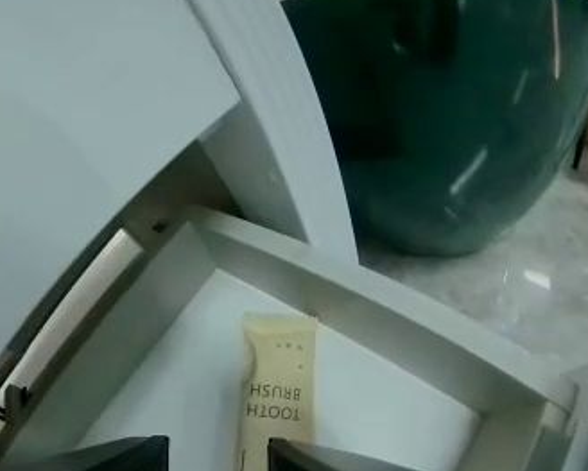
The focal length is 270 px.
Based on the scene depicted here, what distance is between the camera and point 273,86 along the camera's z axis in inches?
5.10

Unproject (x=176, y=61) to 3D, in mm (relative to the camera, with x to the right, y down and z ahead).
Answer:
(-39, -68, 93)

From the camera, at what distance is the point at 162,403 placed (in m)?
0.14

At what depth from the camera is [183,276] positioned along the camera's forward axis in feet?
0.57

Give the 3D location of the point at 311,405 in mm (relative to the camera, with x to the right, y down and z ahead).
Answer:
(14, 92, 132)

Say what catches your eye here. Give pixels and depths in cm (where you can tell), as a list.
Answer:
- cream toothbrush packet [266,398]: 13.1 cm
- open white drawer [432,319]: 11.7 cm
- dark green bowl-shaped basin [447,92]

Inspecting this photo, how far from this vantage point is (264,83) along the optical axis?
125 mm

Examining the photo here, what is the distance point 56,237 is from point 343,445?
6.43 inches

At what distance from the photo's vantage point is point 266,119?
12.9 cm

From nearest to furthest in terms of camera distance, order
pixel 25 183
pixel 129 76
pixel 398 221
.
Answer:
pixel 25 183 → pixel 129 76 → pixel 398 221

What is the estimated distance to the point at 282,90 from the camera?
0.14m

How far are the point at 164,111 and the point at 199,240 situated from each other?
10.2 centimetres

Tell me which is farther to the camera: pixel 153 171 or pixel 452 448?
pixel 452 448

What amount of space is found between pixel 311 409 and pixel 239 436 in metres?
0.04

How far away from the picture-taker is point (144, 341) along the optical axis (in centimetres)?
15.3

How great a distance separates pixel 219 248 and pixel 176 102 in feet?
0.32

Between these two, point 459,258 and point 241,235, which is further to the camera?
point 459,258

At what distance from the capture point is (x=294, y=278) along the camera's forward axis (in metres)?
0.15
